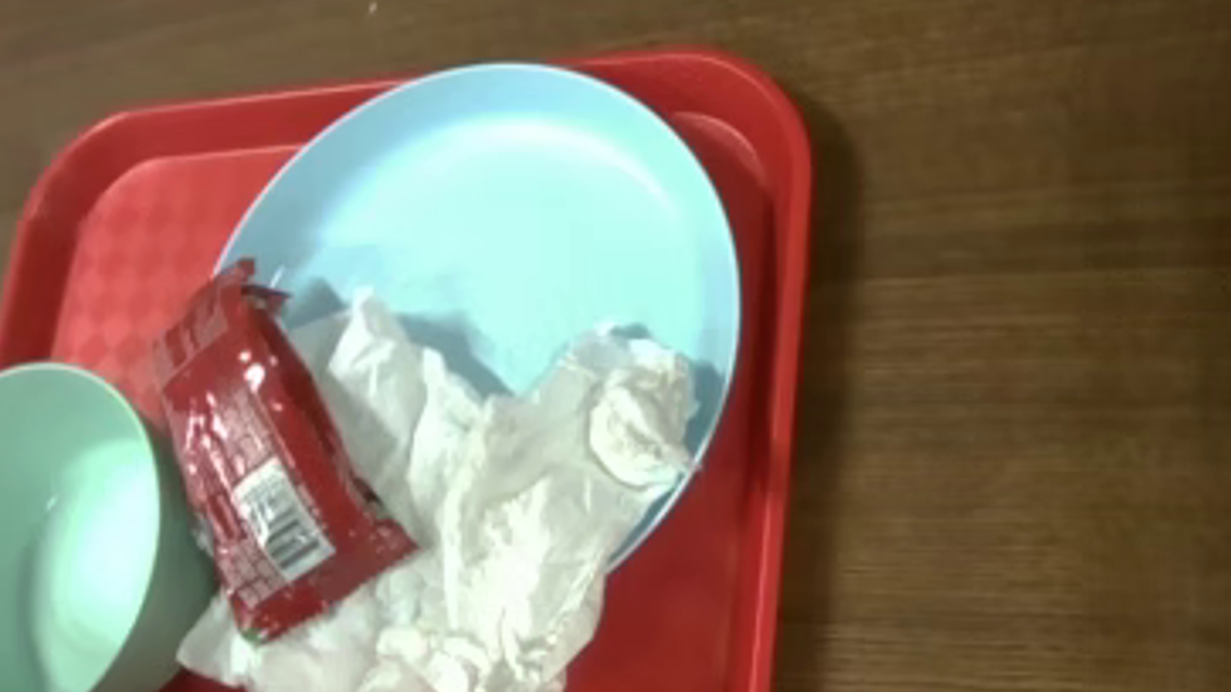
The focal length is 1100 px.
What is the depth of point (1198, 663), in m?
0.27
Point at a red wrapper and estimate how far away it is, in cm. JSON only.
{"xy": [303, 534], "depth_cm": 31.0}
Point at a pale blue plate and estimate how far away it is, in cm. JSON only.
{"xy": [500, 198], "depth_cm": 35.7}
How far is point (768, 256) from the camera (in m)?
0.32
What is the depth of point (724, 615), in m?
0.31
